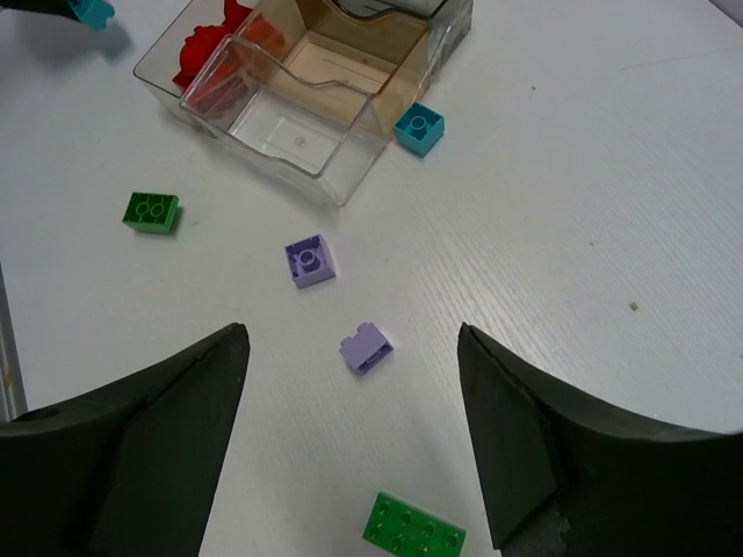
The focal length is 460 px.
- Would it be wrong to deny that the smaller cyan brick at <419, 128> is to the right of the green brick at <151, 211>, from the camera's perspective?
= yes
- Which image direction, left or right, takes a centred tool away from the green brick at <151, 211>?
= right
